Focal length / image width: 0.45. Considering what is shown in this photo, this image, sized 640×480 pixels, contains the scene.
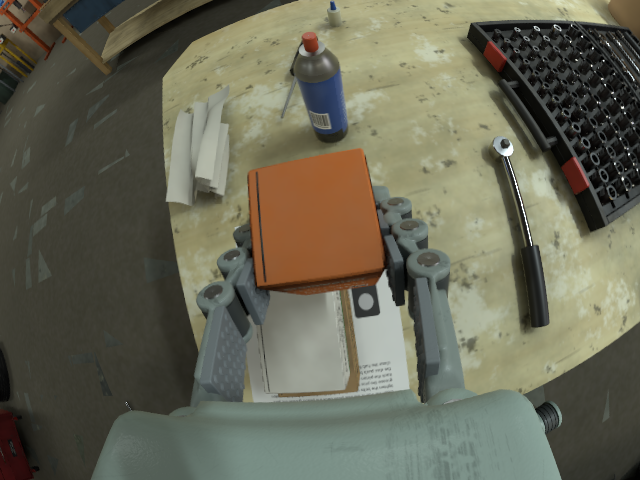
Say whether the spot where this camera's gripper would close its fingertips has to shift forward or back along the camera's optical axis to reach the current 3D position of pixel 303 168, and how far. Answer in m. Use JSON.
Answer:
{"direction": "back", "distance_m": 0.036}

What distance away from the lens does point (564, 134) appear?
0.319m

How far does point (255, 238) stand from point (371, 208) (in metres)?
0.046

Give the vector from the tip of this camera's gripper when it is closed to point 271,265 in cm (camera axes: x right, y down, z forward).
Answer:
(-2.0, 1.5, -4.2)

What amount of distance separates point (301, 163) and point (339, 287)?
0.224 ft

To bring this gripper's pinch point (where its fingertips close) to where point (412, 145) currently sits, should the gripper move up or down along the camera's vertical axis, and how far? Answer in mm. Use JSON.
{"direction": "up", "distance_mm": 132}

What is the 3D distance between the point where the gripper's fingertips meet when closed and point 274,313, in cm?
11.9

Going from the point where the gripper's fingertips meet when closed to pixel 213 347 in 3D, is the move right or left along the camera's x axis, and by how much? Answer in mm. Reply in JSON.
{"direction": "left", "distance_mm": 33}

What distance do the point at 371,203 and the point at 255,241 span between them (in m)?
0.047

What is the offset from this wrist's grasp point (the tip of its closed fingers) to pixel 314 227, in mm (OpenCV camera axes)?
(-4, 1, -42)

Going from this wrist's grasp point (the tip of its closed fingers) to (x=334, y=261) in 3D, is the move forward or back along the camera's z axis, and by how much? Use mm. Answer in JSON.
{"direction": "back", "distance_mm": 45}

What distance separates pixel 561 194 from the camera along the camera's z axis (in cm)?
34.0

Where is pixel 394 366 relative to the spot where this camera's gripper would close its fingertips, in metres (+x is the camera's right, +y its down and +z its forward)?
(0.092, 0.165, 0.185)

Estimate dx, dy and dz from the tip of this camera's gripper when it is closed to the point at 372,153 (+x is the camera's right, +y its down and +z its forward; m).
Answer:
(0.074, -0.119, 0.252)

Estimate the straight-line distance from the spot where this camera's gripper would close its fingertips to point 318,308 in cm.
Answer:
10.4

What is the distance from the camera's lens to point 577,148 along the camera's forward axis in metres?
0.315

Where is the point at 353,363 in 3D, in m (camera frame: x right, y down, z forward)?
(0.034, 0.125, 0.275)

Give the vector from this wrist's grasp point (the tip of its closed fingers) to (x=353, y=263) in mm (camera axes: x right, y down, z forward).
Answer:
(10, 14, -47)

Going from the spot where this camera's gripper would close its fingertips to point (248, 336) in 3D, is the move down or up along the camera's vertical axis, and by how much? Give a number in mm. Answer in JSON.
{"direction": "down", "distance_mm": 43}

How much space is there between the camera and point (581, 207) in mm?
326
